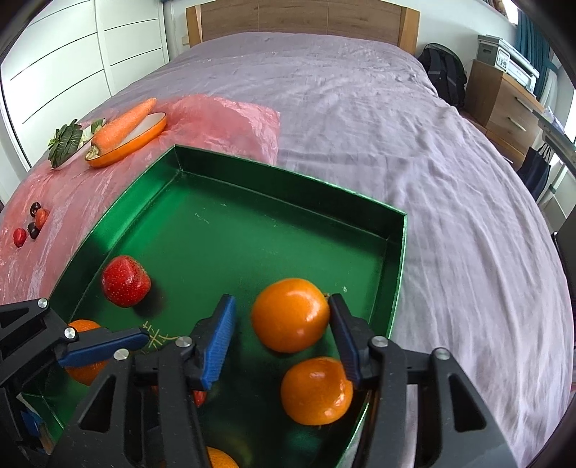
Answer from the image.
Prompt: Which is farther away in this picture, the green tray at pixel [288, 187] or pixel [321, 110]? Answer in a sentence.
Response: The farther one is pixel [321, 110].

Prompt: How much greater is the camera distance to pixel [226, 151] than to pixel [224, 313]? Round it. Answer in a sentence.
Response: Pixel [226, 151] is farther by 12 centimetres.

Prompt: How far away does pixel [162, 249] sit from the point where this was shot? Round it. Tell me briefly.
Response: About 16 centimetres from the camera.

Prompt: Checking: how far is pixel [146, 81] from my camera right now? Round it. Answer in a sentence.
Response: It's about 65 centimetres away.

